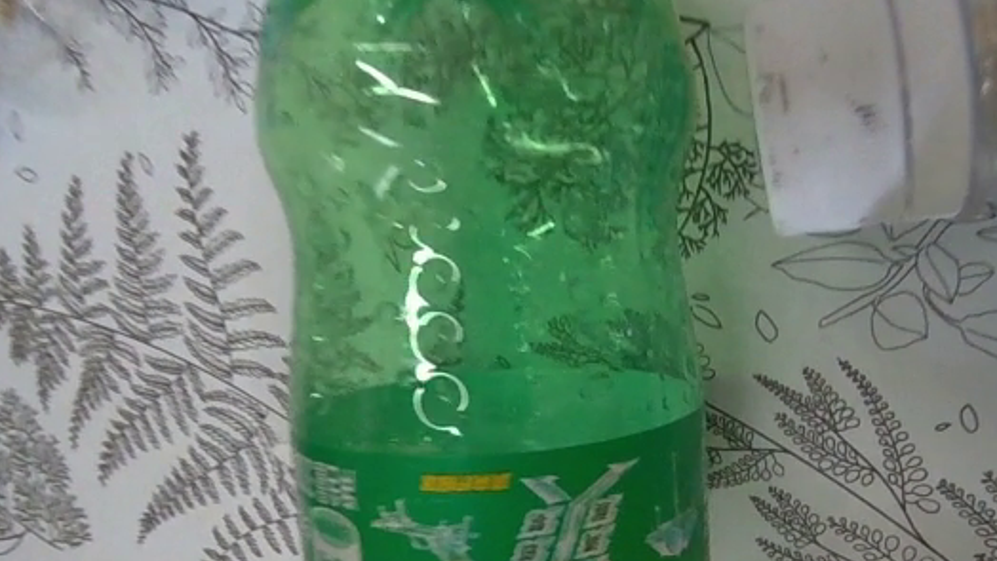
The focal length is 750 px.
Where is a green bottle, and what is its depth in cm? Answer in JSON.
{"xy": [476, 90], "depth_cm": 8.3}
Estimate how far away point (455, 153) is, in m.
0.08
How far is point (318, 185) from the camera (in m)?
0.09
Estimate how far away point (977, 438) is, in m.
0.12
